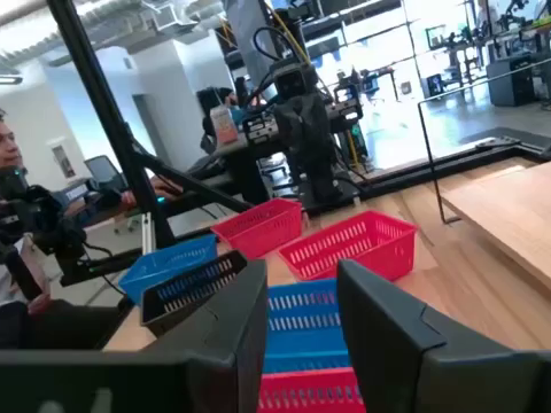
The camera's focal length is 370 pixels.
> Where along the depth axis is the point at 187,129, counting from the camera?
4522 mm
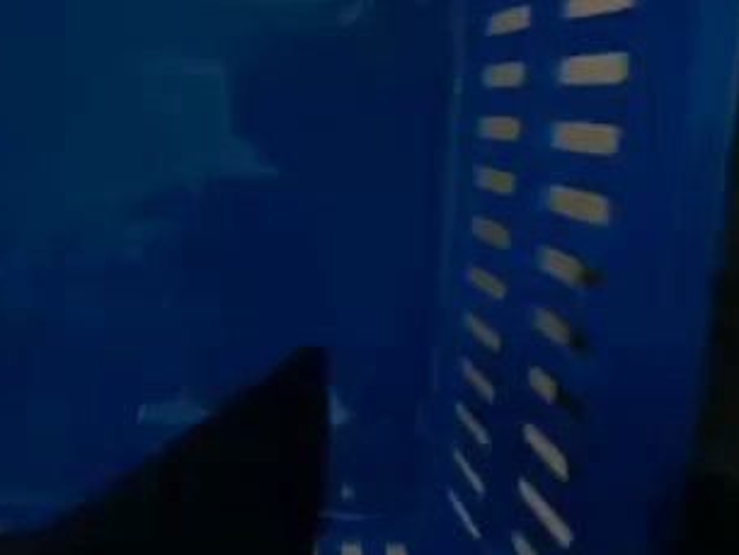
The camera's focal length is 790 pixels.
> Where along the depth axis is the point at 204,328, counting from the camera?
130 mm
